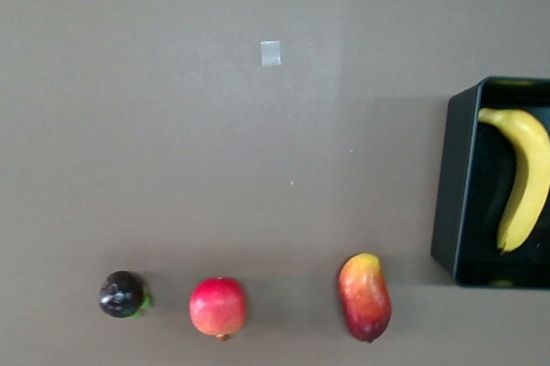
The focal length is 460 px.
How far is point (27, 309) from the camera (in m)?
0.658
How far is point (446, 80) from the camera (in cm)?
58.5
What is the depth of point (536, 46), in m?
0.575
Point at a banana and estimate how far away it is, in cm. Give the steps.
Pixel: (517, 124)
Edge pixels: (512, 110), (530, 233)
Apparent size = √((530 − 512)² + (233 − 110)²) = 124 px
Real size ≈ 16.0 cm
Distance = focal length × real size ÷ apparent size = 460 × 16.0 ÷ 124 = 59.4 cm
